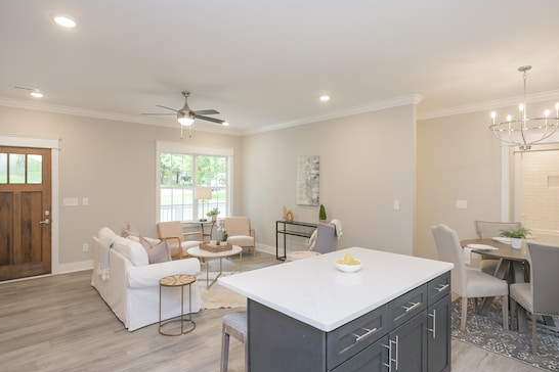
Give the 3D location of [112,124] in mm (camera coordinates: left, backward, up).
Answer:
(3076, -5896, 1148)

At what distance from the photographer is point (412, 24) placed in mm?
2441

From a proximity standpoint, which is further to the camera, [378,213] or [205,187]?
[205,187]

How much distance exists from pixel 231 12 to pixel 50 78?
2948 mm

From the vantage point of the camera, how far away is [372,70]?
3.46 meters

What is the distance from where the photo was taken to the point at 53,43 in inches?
117

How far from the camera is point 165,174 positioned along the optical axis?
6.62m

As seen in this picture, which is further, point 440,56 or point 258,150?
point 258,150

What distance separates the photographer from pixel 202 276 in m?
5.20

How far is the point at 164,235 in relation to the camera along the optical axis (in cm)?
616

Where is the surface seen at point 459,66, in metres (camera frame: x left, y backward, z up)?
(-1.99, -3.31, 1.32)

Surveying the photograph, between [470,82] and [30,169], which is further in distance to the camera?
[30,169]

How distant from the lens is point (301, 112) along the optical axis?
18.5ft

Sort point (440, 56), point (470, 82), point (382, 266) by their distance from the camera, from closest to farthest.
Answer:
point (382, 266)
point (440, 56)
point (470, 82)

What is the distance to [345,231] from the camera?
5359 mm

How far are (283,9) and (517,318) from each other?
374 centimetres

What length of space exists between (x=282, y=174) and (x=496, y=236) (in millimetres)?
3933

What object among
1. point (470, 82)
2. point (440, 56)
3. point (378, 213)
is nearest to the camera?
point (440, 56)

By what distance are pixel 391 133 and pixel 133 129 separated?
4.75m

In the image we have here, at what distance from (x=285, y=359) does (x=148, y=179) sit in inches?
217

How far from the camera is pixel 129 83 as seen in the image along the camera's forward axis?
13.6 feet

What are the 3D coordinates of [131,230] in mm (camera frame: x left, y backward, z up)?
(2178, -4759, -655)

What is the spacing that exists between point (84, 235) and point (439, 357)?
5690mm
